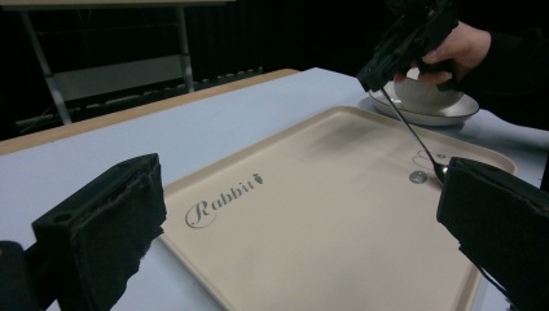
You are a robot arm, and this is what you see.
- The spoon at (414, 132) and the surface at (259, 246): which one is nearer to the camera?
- The surface at (259, 246)
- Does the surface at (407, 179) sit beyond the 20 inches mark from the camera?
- No
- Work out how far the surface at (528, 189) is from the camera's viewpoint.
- 2.5 inches
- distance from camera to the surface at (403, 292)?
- 8.2 inches
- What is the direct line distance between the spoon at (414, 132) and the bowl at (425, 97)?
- 2.8 inches
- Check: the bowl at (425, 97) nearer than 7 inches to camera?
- No
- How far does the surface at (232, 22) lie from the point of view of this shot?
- 96.4 inches
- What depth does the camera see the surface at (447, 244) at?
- 9.8 inches
